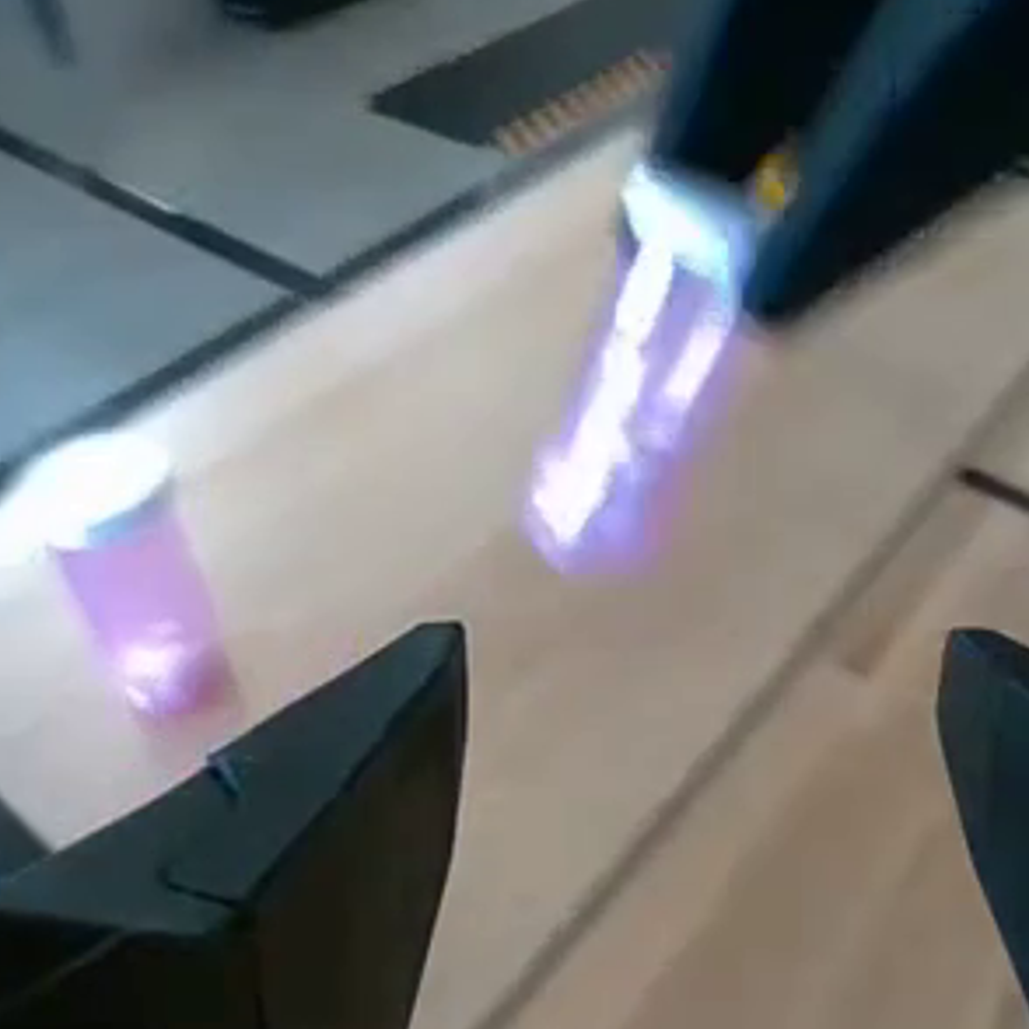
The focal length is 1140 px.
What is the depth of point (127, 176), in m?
2.59
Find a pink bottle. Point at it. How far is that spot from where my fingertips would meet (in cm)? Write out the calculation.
Where the fingertips would meet: at (728, 683), depth ~ 11.0 cm
Pink bottle: at (92, 495), depth ~ 21.4 cm
Ahead = object depth - fingertip depth = 21.4 - 11.0 = 10.4 cm
Right of the fingertips ~ -11.0 cm
Down from the fingertips ~ -1.7 cm
Distance = sqrt(ahead**2 + right**2 + down**2) = sqrt(10.4**2 + (-11.0)**2 + (-1.7)**2) = 15.2 cm
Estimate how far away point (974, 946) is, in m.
0.37
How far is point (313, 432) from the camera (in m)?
0.32
